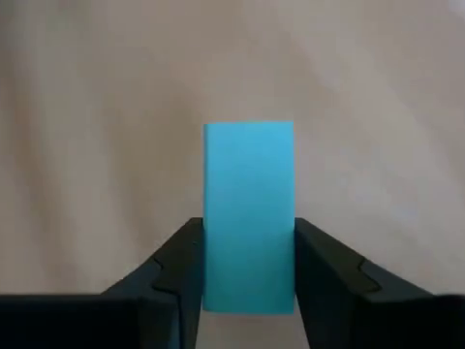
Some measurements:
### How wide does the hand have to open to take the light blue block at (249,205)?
2.8 cm

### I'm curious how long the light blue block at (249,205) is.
5.9 cm

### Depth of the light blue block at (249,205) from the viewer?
9.9 cm

